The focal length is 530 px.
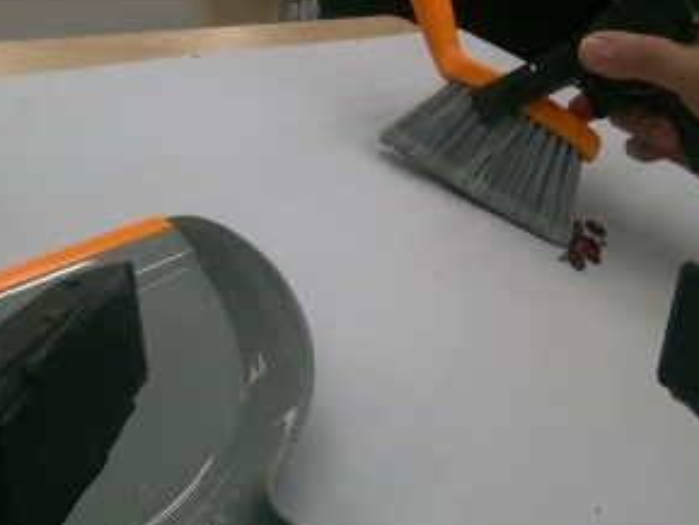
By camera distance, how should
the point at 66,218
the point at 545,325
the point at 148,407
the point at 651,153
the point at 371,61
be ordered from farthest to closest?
the point at 371,61, the point at 651,153, the point at 545,325, the point at 66,218, the point at 148,407

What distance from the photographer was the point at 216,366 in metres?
0.206

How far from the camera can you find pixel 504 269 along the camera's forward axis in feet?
0.988

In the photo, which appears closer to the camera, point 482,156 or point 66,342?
point 66,342

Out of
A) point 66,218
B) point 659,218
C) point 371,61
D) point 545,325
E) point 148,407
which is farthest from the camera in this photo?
point 371,61

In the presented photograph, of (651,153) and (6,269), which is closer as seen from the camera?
(6,269)

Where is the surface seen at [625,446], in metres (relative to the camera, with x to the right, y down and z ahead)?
(0.118, 0.079, 0.223)

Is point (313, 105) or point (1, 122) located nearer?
point (1, 122)

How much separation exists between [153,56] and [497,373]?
37.9cm

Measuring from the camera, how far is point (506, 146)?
34.3 centimetres

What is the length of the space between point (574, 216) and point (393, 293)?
0.182m

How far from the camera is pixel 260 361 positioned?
0.203m

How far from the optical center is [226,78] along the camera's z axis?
0.410 metres

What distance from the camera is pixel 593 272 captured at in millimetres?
322

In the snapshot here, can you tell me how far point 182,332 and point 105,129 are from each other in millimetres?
168

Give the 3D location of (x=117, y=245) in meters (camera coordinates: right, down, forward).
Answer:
(-0.107, -0.008, 0.240)

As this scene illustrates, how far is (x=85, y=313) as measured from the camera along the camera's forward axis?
7.3 centimetres

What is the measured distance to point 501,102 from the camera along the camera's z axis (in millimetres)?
335

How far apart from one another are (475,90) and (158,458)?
0.950 feet

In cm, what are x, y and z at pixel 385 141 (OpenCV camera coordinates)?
(2.5, -8.4, 36.5)

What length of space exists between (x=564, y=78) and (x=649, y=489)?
0.750 feet

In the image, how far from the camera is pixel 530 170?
0.341 meters
